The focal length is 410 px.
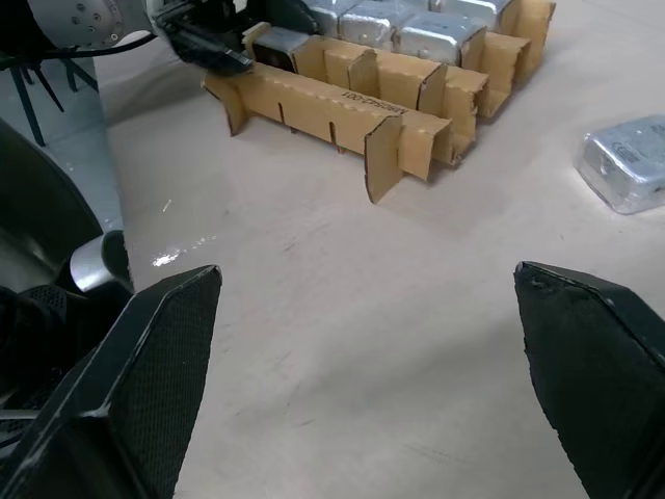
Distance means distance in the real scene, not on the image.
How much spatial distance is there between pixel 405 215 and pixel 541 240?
0.070m

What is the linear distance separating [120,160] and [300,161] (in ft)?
0.489

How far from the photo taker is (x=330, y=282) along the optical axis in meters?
0.213

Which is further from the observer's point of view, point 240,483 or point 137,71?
point 137,71

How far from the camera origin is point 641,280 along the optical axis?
18.3cm

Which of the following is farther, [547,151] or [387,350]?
[547,151]

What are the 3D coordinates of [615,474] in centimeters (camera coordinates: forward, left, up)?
(6.3, -4.5, -3.5)

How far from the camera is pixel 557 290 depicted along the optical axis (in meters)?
0.080

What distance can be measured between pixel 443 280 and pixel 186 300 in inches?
5.83

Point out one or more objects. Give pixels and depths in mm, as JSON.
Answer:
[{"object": "tray", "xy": [353, 99], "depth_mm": 241}]

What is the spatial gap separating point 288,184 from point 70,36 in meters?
0.239

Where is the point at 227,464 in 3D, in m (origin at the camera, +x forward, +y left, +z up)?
(0.169, 0.041, -0.090)

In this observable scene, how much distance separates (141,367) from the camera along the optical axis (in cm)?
6.1

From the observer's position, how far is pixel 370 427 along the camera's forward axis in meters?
0.167

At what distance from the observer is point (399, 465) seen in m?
0.157

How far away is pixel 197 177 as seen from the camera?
28.5 centimetres

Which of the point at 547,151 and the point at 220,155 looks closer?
the point at 547,151

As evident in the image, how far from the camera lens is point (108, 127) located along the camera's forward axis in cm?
34.7
